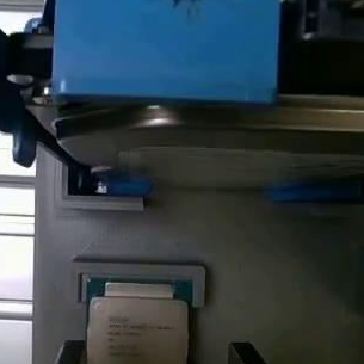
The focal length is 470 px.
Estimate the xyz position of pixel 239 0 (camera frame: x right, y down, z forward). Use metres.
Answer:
(0.006, -0.020, 0.055)

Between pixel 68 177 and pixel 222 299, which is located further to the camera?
pixel 222 299

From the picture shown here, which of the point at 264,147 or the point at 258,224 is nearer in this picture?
the point at 264,147

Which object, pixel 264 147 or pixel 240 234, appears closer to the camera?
pixel 264 147

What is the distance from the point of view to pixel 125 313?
0.615 ft

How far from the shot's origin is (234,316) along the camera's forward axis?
0.679ft

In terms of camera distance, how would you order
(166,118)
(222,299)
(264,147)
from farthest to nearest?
(222,299)
(264,147)
(166,118)

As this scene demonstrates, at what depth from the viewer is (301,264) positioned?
0.691ft

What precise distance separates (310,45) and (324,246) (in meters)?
0.16

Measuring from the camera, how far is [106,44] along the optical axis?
0.172 ft

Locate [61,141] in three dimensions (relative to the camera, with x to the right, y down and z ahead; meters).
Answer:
(-0.020, -0.007, 0.077)

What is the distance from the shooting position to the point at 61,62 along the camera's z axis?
0.170 feet

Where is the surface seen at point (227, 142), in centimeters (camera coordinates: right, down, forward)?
(0.7, -0.6, 7.7)

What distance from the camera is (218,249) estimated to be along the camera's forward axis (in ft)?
0.68

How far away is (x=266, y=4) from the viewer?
0.06 metres

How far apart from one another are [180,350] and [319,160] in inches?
4.62

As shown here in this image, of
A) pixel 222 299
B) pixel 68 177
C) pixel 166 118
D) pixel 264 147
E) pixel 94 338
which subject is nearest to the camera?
pixel 166 118

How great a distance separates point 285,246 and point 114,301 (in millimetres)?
78

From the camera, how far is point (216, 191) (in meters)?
0.21

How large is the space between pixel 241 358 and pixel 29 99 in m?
0.10

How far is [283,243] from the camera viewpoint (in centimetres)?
21.0

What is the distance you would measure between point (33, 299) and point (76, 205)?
6.2cm

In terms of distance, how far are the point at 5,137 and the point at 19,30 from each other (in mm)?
48
